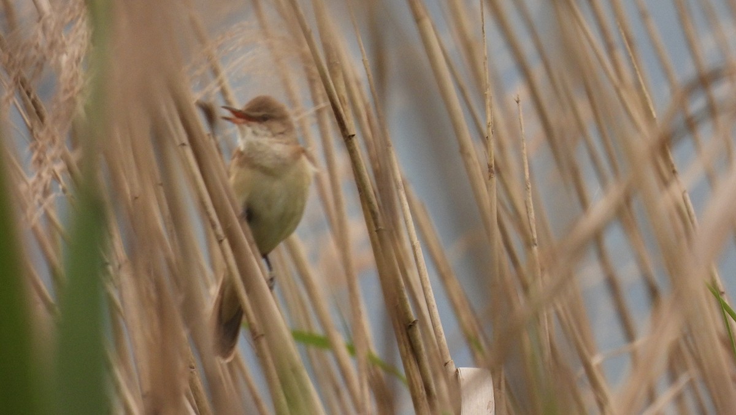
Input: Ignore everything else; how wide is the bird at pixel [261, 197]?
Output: Around 4.8 cm
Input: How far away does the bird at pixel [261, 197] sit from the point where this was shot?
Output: Around 74.5 cm
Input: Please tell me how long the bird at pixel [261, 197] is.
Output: Around 17.0 cm
